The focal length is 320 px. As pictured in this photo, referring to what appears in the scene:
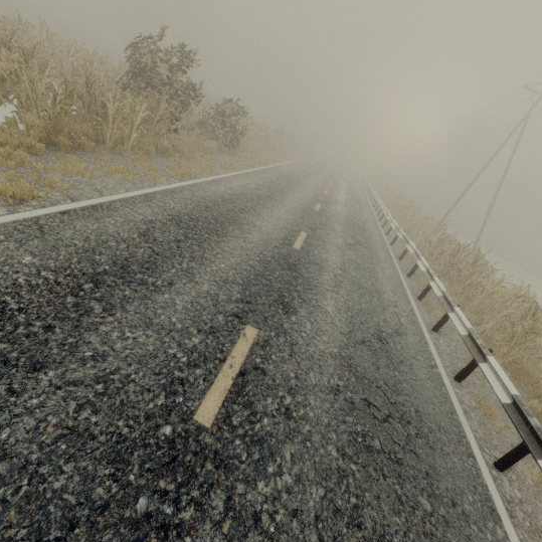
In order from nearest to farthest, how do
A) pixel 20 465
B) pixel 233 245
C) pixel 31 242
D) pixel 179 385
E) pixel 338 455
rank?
pixel 20 465 < pixel 179 385 < pixel 338 455 < pixel 31 242 < pixel 233 245

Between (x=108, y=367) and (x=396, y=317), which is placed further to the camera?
(x=396, y=317)

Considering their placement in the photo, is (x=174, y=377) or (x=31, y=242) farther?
(x=31, y=242)

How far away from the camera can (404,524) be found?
3016mm

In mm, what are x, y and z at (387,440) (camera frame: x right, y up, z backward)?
(1382, -2033, -3865)

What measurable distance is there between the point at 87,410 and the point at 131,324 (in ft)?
3.72

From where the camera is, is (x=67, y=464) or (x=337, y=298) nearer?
(x=67, y=464)

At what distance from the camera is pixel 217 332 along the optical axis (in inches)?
159

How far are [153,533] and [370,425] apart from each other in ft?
9.05

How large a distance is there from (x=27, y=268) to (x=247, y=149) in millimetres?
17893

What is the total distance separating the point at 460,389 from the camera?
20.9 feet

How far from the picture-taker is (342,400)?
4057mm

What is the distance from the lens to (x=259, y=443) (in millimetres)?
2959

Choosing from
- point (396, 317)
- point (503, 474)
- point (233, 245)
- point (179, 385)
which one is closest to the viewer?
point (179, 385)

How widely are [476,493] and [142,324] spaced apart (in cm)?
443

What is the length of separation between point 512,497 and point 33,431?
18.7 ft

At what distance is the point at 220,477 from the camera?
8.29ft

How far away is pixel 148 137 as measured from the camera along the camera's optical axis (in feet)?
34.9

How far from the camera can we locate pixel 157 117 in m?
10.7

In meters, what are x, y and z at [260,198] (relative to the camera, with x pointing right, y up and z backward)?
(-0.37, 2.48, -11.16)

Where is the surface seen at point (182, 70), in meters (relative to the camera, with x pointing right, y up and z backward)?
(-3.42, 7.66, -12.39)

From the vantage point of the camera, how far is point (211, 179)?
10.7 metres

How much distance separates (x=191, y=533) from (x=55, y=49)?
17.8 m
